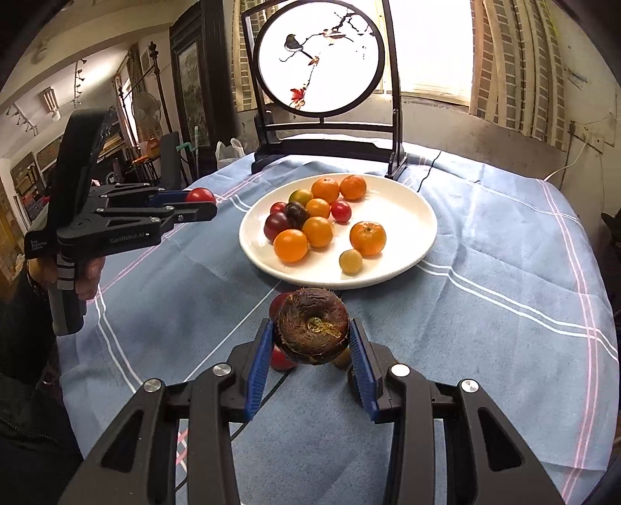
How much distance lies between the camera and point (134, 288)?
0.939 feet

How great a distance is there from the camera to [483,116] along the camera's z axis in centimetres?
59.5

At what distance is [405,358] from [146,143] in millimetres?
3436

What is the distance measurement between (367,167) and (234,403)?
53.2 centimetres

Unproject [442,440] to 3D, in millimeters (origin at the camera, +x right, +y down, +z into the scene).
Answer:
(97, 130, 121)

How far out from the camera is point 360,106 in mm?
1000

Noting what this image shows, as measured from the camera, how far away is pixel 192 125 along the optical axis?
1.470m

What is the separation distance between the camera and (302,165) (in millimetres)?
525

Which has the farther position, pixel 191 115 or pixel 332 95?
pixel 191 115

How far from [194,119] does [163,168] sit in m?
0.614

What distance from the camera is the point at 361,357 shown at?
0.088 metres

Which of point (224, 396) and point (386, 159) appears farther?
point (386, 159)

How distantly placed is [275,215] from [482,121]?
3.383 feet

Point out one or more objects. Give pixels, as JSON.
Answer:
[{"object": "dark brown water chestnut", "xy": [313, 330]}]

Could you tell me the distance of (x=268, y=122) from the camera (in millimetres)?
538

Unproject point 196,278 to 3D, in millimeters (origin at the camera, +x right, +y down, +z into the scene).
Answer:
(-151, 18, 288)

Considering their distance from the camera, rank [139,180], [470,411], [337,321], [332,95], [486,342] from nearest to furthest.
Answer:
[470,411] → [337,321] → [486,342] → [332,95] → [139,180]

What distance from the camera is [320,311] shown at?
0.397 ft
